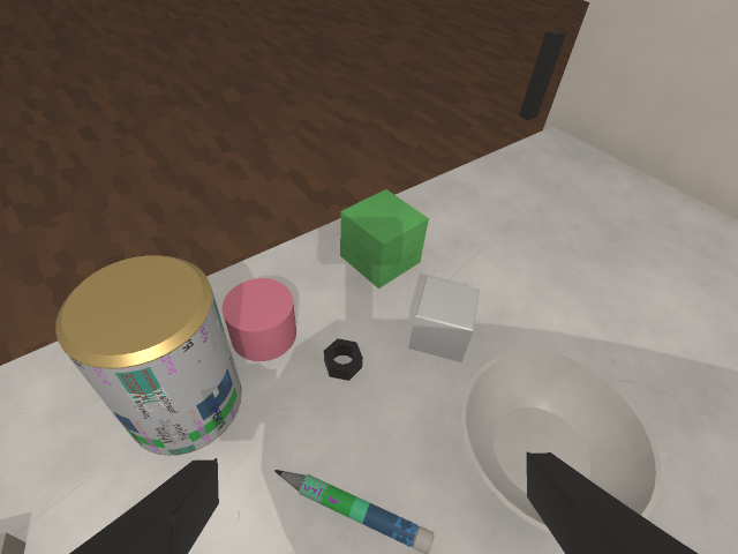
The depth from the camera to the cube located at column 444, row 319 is 31.3 cm.
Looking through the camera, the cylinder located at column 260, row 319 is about 31.0 cm away.
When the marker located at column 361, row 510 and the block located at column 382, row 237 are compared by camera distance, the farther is the block.
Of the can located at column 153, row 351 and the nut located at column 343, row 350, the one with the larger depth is the nut.
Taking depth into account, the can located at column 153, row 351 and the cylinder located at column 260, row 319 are 10.7 cm apart.
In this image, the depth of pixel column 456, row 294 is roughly 33.0 cm.
